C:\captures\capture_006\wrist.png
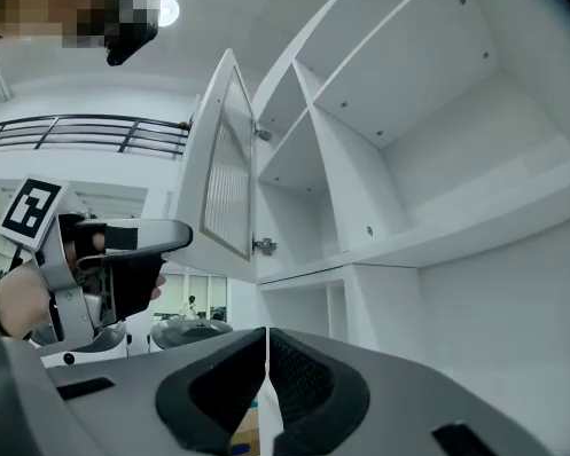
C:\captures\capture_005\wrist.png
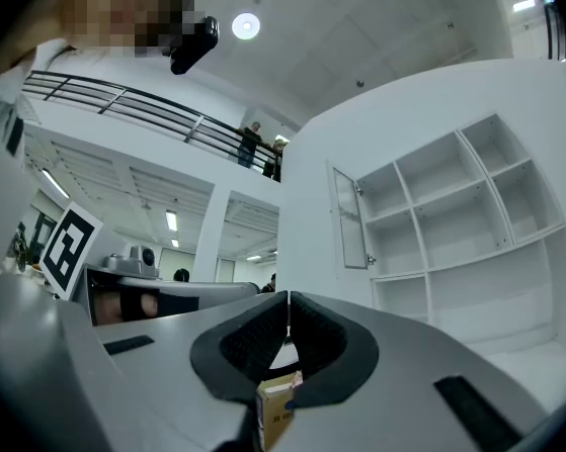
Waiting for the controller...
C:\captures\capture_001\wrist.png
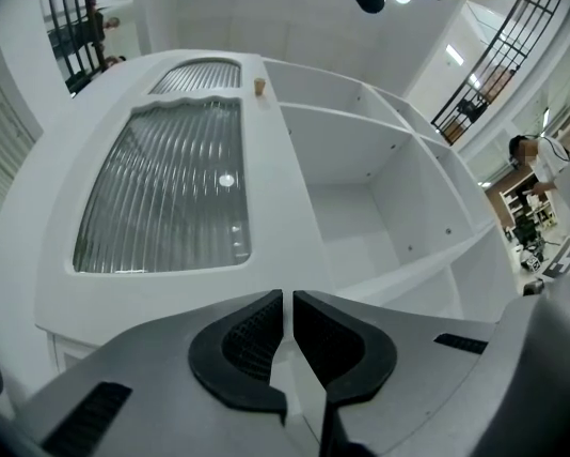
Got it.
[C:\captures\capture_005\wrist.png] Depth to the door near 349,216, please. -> 74.3 cm
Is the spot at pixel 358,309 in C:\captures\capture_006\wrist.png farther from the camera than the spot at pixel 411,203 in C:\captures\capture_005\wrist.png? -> no
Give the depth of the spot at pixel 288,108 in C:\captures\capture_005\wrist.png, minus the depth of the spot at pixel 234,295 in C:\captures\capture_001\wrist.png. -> 290.4 cm
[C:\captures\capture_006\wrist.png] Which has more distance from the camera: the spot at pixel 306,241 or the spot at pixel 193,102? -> the spot at pixel 193,102
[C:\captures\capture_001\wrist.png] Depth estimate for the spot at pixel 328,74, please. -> 39.5 cm
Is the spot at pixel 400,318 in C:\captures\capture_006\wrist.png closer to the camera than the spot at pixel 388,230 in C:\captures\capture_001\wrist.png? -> yes
